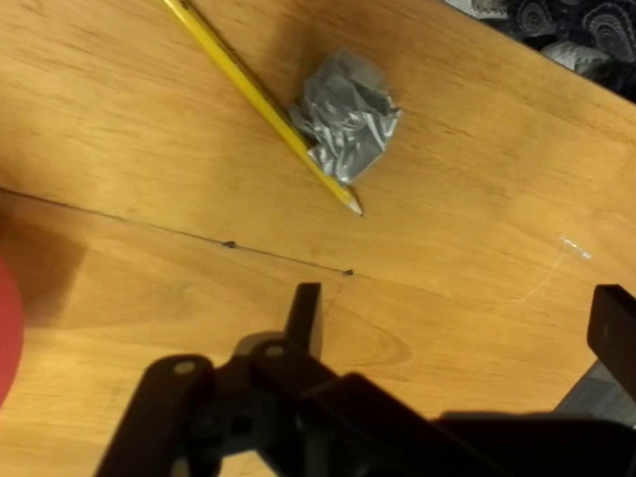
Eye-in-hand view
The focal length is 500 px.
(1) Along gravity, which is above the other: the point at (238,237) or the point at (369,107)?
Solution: point at (369,107)
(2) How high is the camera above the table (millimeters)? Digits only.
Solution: 220
